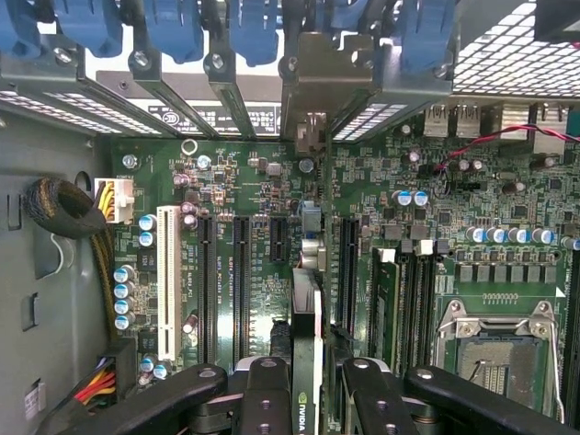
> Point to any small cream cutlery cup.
Small cream cutlery cup not found.
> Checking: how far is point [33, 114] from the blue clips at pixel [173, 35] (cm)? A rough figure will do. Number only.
9
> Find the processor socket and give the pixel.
[498, 350]
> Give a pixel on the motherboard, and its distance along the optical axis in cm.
[228, 181], 21 cm
